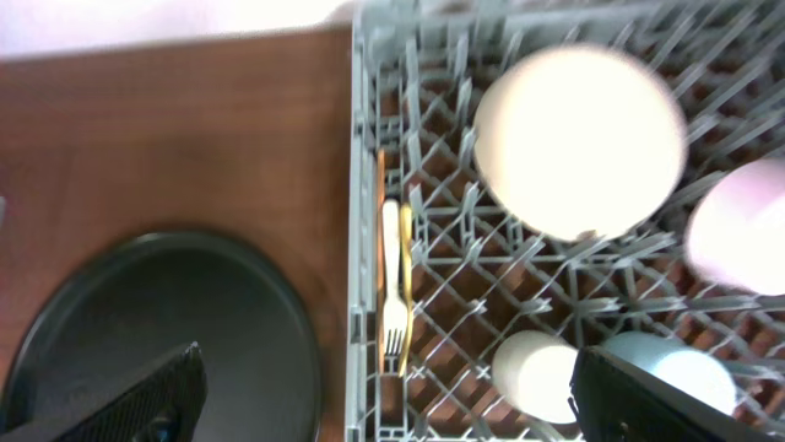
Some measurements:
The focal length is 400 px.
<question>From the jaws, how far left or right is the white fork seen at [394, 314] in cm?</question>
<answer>right: 0.4 centimeters</answer>
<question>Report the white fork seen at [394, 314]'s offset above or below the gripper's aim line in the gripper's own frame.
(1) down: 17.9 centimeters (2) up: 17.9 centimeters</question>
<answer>1</answer>
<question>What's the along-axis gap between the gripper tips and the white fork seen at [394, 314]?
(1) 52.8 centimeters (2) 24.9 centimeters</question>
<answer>2</answer>
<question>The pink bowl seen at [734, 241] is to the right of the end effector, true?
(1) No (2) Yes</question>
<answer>2</answer>
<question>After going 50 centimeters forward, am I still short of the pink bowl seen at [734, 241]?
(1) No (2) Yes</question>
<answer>1</answer>
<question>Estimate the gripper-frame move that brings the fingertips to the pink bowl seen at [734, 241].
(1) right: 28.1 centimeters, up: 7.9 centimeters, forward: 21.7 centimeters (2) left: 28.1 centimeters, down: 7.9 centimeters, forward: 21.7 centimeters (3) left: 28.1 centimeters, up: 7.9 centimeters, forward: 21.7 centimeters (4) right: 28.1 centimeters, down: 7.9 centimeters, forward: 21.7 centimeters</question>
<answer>4</answer>
